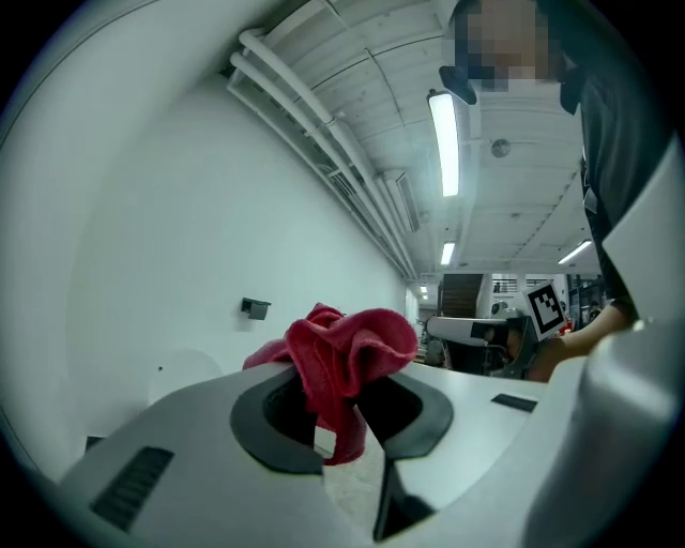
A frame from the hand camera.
Give me the depth of the bunched cloth at (344, 360). Reply in plain English.
About 8.3 centimetres.
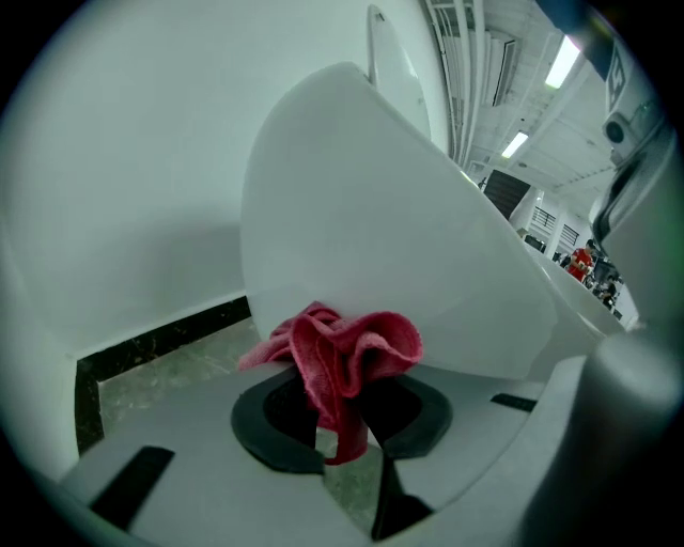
Give me the depth of the point at (423, 383). Reply in plain English.
About 6.0 centimetres.
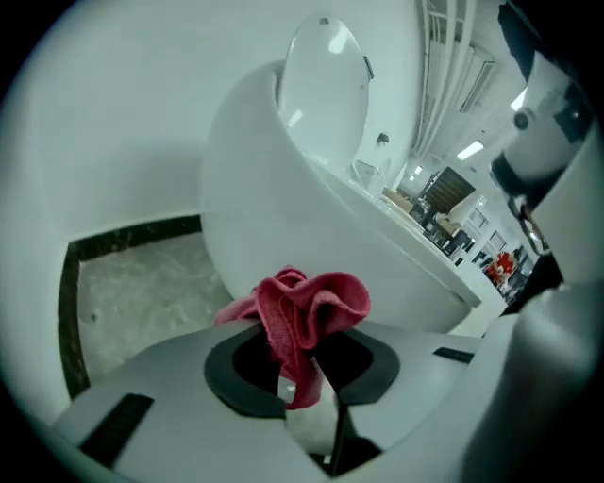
Give me the depth of the red cloth at (308, 308). Reply in plain English.
About 8.2 centimetres.
